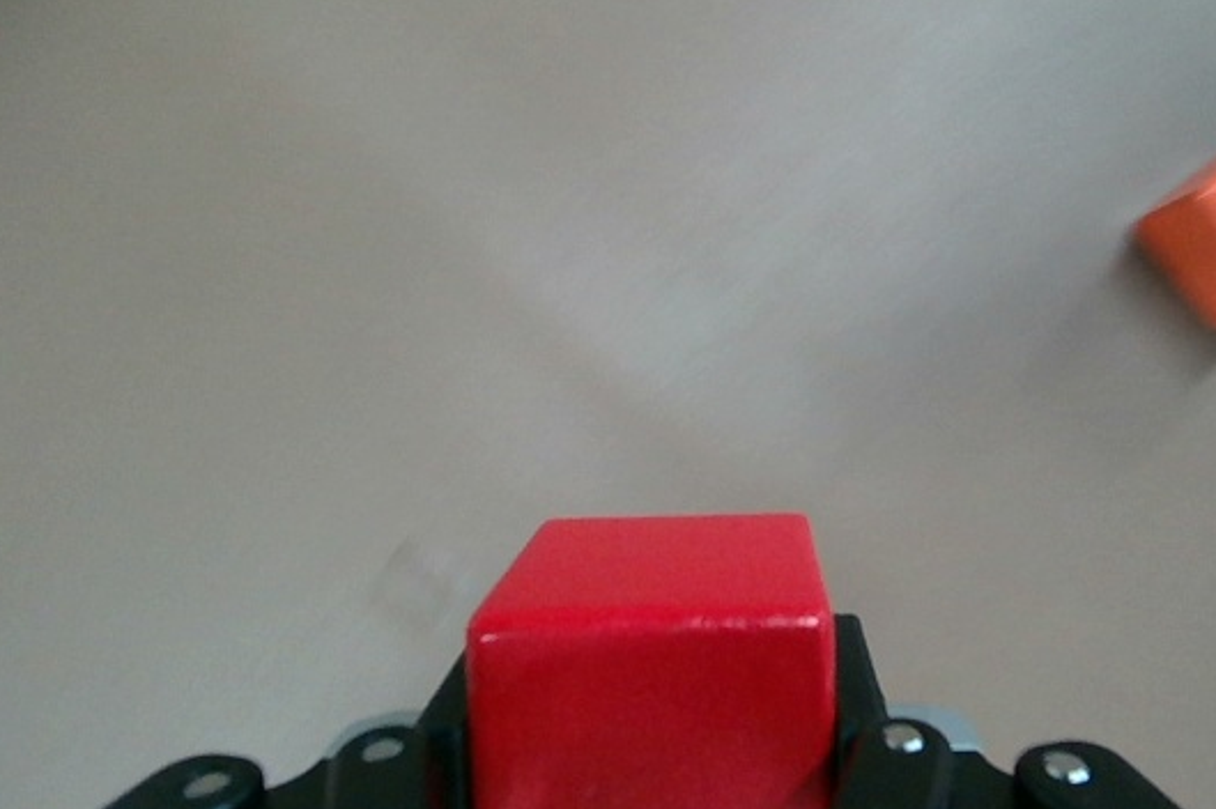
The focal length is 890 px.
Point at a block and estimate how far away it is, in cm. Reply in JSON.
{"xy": [651, 660], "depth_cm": 12.2}
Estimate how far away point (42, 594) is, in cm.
30.4
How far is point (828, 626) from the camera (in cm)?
12.5
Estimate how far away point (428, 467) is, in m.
0.311
